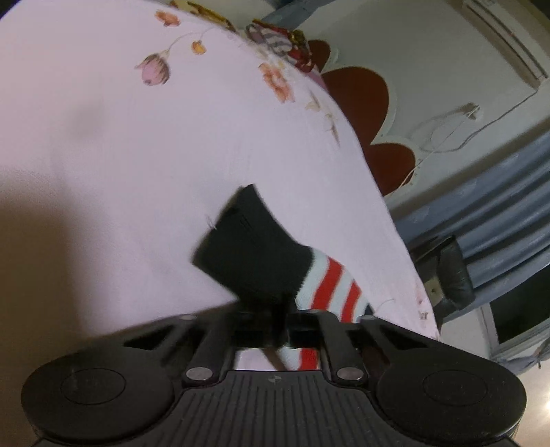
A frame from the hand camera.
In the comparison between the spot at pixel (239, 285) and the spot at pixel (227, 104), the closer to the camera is the spot at pixel (239, 285).
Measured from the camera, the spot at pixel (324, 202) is twenty-four centimetres away.
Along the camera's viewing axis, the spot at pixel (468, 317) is one hundred thirty-six centimetres out.
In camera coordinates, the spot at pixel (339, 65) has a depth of one hundred fifty centimetres.
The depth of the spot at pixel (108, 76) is ten centimetres.
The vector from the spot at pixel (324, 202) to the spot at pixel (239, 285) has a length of fourteen centimetres.
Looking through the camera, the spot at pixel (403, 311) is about thirty-two centimetres away.
